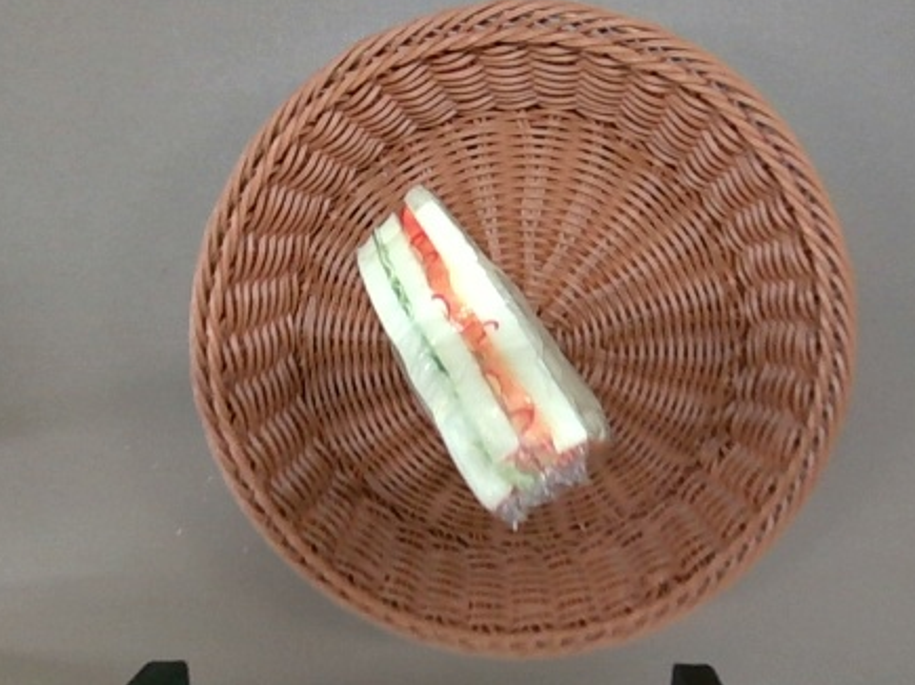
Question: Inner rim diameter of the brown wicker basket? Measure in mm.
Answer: 273 millimeters

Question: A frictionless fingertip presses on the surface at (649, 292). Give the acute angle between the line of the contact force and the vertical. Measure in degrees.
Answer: 4°

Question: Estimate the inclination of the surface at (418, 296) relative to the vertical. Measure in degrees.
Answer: 43°

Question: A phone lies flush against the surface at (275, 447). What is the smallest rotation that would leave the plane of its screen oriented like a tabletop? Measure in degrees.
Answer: 61°

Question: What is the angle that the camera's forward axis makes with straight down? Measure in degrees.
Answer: 10°

